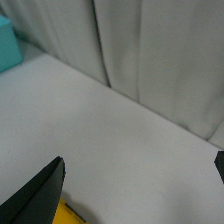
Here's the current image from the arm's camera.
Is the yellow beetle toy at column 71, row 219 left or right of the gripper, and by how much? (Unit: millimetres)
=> Left 69 mm.
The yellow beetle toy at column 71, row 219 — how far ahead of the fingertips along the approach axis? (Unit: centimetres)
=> 7.2 cm.
